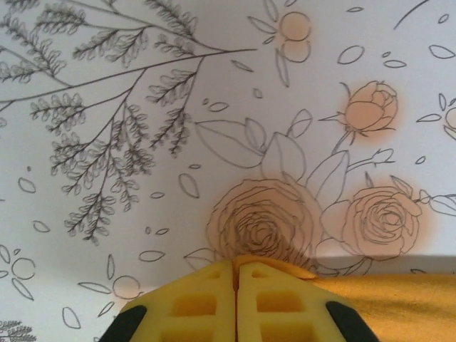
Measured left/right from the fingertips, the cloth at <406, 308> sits 2.3 inches to the right.
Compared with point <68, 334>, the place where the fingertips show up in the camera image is higher.
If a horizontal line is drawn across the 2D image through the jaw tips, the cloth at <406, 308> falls below it.
